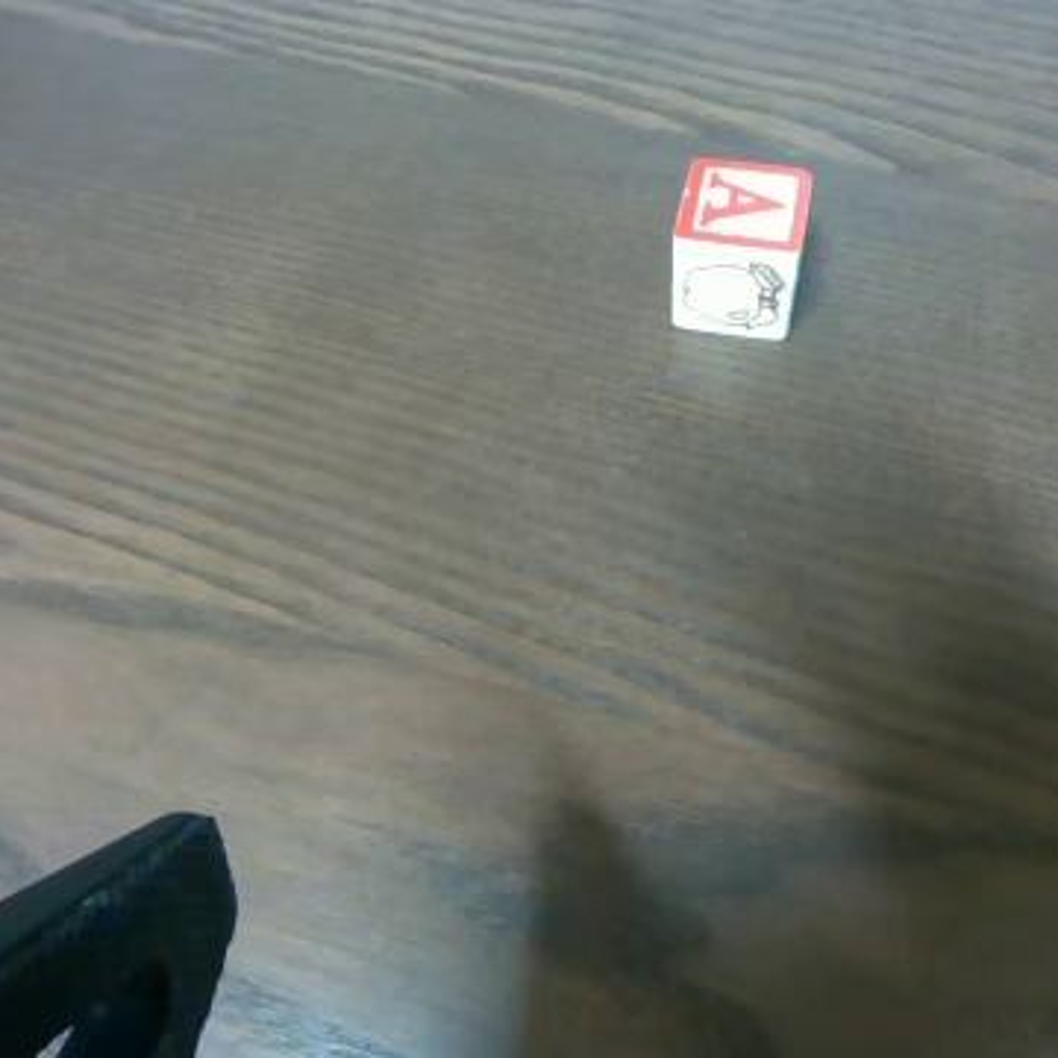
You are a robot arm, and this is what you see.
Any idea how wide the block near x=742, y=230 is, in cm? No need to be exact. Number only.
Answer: 3
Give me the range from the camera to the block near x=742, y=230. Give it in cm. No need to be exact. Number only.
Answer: 22
